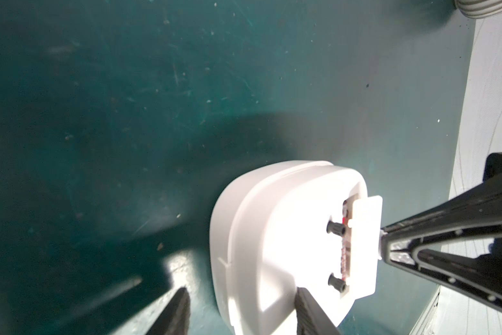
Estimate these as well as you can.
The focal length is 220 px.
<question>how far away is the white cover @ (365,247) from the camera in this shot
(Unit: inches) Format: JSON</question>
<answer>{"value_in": 4.6}</answer>
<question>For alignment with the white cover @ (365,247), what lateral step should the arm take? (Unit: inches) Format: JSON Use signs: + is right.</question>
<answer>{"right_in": 2.6}</answer>
